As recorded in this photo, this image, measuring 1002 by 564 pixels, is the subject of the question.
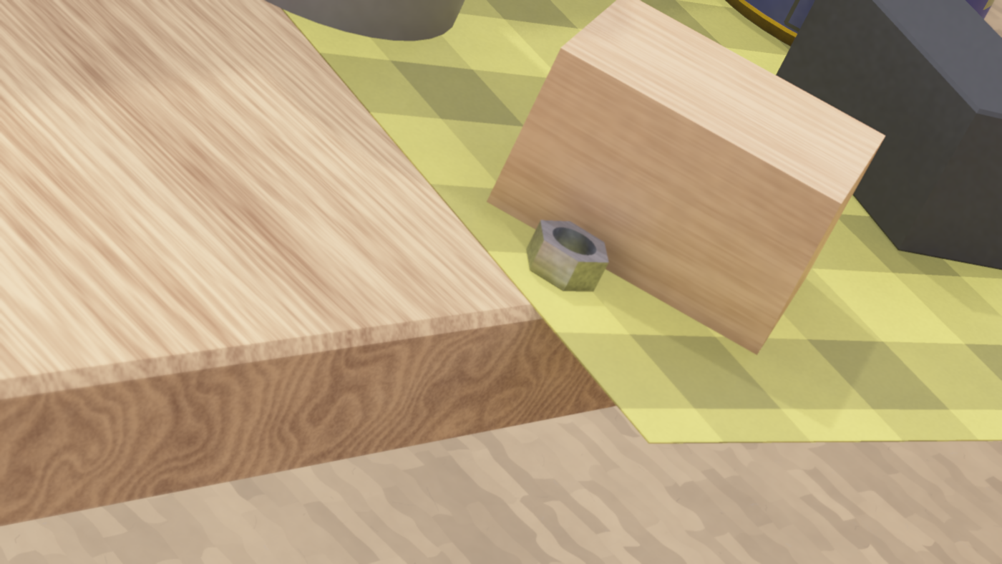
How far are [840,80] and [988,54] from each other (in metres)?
0.032

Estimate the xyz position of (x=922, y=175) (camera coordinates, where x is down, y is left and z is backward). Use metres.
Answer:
(-0.022, -0.088, -0.541)

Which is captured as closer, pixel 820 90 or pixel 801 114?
pixel 801 114

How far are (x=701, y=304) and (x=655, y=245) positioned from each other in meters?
0.014

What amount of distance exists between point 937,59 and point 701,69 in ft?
0.261

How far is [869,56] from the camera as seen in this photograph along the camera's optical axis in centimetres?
56.1

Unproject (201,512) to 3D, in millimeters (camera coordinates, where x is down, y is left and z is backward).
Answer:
(179, 233, -2012)

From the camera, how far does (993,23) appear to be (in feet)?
13.010

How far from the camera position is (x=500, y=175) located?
0.479 meters

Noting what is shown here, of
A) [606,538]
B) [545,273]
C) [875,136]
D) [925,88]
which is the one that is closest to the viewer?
[545,273]

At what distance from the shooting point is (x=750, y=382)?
46.5 cm

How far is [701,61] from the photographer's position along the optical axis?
0.491 meters

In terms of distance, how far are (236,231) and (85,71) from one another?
49 millimetres

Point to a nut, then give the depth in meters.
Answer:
[567, 256], 0.461 meters

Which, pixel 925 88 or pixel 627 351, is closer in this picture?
pixel 627 351

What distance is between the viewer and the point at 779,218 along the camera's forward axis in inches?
18.30

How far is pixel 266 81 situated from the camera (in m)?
0.487

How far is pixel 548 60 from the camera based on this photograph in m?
0.553
